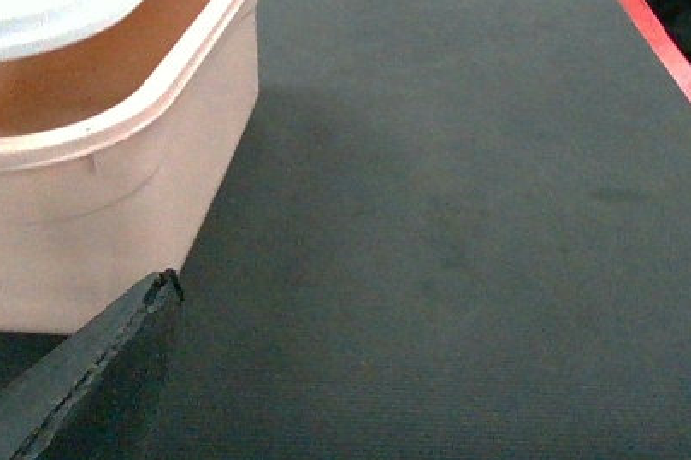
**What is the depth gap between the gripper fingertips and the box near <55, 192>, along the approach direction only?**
163 millimetres.

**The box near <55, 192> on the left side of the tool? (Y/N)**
Y.

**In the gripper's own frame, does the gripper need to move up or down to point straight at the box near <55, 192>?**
Down.

